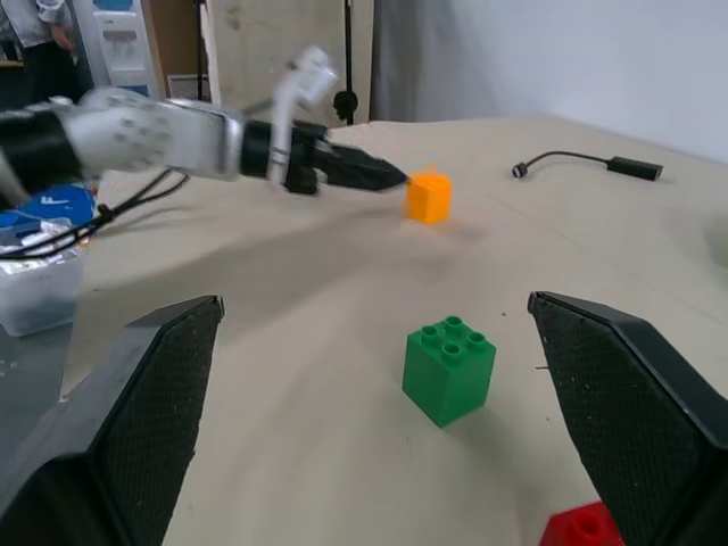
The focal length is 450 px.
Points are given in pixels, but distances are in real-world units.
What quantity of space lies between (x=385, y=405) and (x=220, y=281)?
0.533 feet

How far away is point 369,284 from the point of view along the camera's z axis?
0.33 m

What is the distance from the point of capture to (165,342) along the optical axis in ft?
0.24

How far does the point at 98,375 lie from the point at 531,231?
0.41 m

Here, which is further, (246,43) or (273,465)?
(246,43)

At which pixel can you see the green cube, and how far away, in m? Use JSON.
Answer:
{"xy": [449, 369], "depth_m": 0.204}

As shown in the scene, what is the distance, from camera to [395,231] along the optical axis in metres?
0.41

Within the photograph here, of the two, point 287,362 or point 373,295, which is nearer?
point 287,362

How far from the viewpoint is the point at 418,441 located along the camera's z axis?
0.697 ft

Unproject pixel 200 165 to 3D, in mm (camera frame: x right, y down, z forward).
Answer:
(-119, -81, 351)

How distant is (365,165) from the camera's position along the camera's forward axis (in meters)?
0.38

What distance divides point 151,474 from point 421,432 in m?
0.17

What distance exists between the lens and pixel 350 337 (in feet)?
0.91

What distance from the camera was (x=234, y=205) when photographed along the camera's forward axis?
1.492ft

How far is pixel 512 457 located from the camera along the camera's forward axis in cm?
20.4

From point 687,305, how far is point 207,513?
0.33 meters

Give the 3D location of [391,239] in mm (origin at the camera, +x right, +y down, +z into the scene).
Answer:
(33, -26, 396)

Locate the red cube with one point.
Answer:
(586, 529)

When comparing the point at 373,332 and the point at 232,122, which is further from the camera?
the point at 232,122
